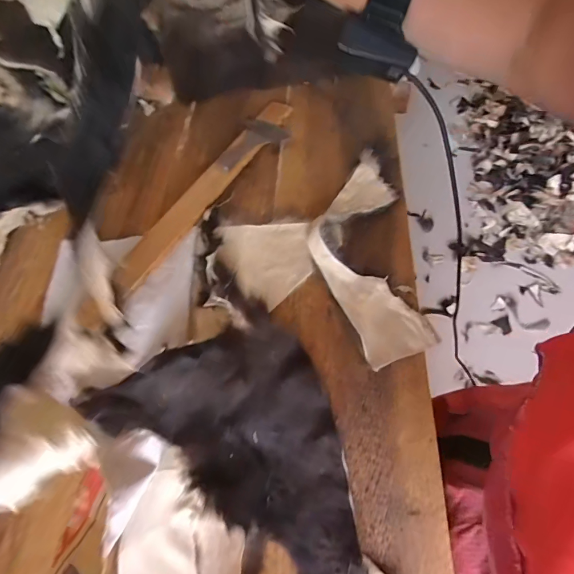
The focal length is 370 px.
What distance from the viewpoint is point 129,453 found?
1.257 ft

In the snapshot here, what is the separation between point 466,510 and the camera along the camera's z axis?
14.97 inches

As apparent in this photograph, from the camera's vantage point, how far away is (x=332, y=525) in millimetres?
361

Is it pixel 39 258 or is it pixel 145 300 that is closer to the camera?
pixel 145 300

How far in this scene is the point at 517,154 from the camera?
1551 millimetres

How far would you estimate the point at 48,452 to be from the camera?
10.12 inches

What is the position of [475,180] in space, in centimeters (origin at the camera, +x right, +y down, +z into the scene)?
(81.4, -46.3, 159.3)

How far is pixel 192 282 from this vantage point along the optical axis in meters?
0.483

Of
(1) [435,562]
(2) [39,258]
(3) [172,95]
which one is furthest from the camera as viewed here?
(3) [172,95]

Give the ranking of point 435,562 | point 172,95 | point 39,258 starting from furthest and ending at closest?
point 172,95
point 39,258
point 435,562

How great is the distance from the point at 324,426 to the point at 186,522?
17.0 cm

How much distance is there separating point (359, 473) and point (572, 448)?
24.1 cm

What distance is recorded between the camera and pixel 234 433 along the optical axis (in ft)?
1.305

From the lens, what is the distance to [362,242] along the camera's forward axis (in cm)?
51.7

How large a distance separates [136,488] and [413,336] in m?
0.345

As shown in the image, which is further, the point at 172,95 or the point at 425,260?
the point at 425,260

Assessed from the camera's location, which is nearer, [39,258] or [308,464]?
[308,464]

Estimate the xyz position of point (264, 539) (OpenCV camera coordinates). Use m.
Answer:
(-0.022, 0.248, 0.362)

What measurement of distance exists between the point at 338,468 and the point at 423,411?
11.6cm

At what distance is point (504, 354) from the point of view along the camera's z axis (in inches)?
49.94

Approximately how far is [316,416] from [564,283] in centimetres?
140.8

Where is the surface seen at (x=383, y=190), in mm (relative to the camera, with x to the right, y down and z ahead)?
(144, -145, 550)

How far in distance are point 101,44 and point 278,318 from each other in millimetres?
330
